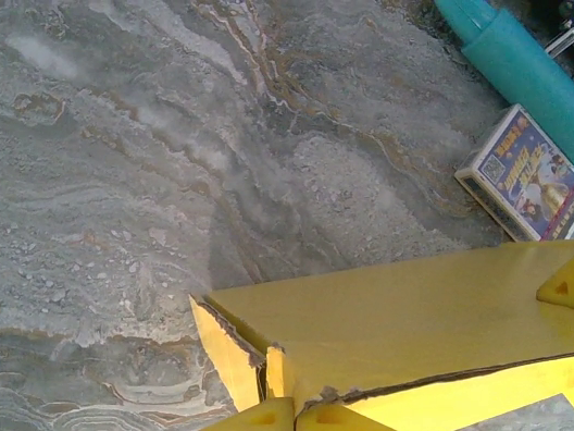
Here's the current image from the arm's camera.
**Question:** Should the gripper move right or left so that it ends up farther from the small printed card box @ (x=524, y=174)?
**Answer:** left

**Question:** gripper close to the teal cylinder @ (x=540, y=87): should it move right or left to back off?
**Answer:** left

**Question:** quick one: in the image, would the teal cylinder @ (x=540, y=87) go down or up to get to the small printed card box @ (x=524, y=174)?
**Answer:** down

